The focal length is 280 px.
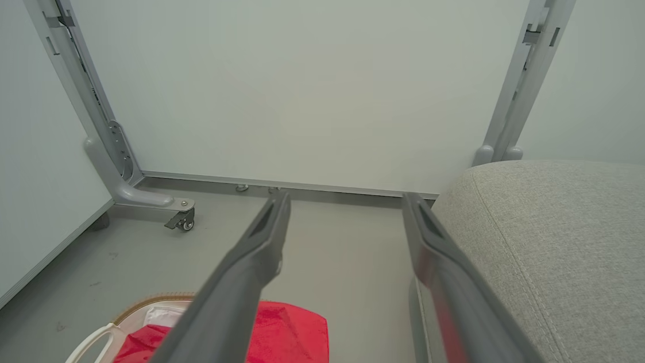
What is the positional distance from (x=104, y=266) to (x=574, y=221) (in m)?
0.89

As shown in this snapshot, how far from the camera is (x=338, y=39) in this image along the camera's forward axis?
0.58m

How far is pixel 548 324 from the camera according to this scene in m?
0.22

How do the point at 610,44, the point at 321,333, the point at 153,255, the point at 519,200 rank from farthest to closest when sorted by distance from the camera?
the point at 153,255, the point at 610,44, the point at 321,333, the point at 519,200

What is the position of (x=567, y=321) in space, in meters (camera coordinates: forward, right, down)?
(0.210, 0.197, 0.113)

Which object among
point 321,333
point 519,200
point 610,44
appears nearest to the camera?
point 519,200

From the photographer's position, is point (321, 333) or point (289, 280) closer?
point (321, 333)

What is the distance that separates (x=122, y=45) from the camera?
0.65m

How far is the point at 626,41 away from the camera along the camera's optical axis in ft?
1.60

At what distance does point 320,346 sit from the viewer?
353 mm

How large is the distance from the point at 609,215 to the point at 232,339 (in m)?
0.39

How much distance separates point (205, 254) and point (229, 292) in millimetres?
701

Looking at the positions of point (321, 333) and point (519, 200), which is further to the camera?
point (321, 333)

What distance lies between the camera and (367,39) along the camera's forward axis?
1.865 feet

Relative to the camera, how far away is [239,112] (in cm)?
70.5

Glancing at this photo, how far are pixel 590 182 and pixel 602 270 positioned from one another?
0.15m

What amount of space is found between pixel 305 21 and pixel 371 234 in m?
0.53

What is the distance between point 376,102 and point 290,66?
20.9 cm

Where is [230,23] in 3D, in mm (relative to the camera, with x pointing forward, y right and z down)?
(588, -194, -333)

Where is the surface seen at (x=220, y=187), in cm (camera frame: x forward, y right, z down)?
(92.6, -33.0, 2.0)

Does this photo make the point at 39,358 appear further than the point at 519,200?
Yes

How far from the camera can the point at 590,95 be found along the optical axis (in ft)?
1.82

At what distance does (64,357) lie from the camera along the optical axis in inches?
20.06
